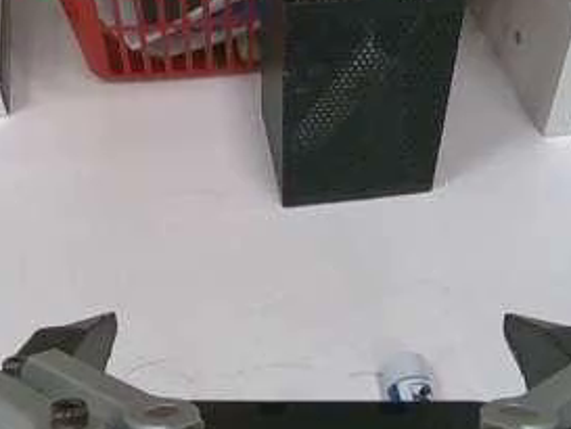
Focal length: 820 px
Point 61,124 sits 0.42 metres from the camera.
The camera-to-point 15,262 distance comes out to 0.36 metres.
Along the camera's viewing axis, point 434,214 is 0.38 metres out.
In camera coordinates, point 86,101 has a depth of 0.43 metres.
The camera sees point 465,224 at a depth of 0.37 metres.
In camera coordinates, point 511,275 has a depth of 0.35 metres.
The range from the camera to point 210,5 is 0.40 metres.
